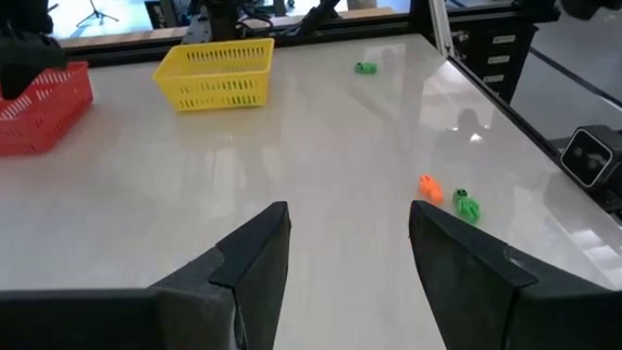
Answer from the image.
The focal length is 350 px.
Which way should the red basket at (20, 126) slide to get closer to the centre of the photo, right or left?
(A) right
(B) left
(A)
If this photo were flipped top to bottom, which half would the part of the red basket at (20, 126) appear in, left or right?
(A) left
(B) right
(A)
